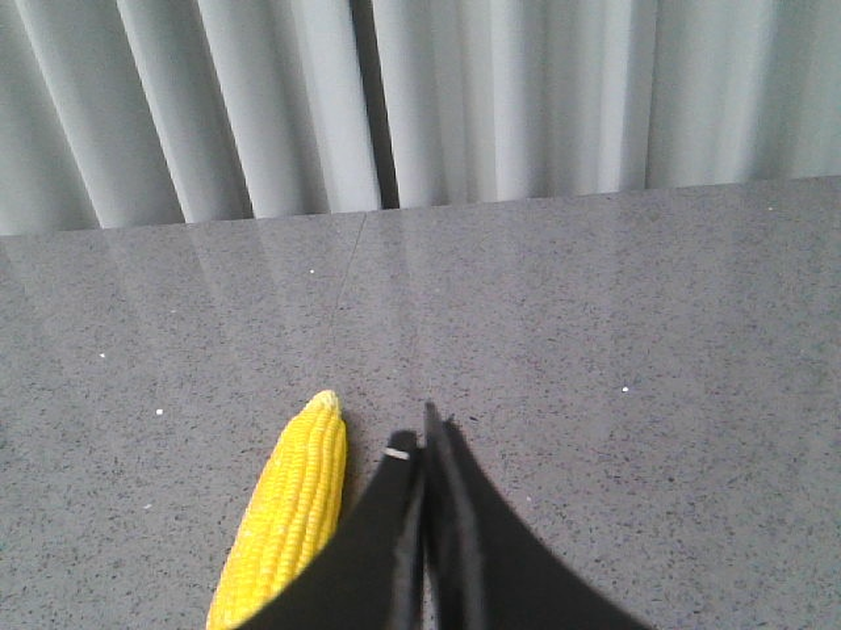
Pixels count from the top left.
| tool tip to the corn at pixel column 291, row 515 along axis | 7 in |
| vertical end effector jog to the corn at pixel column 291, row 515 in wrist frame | 6 in down |
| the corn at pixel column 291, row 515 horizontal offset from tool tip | 3 in to the left |
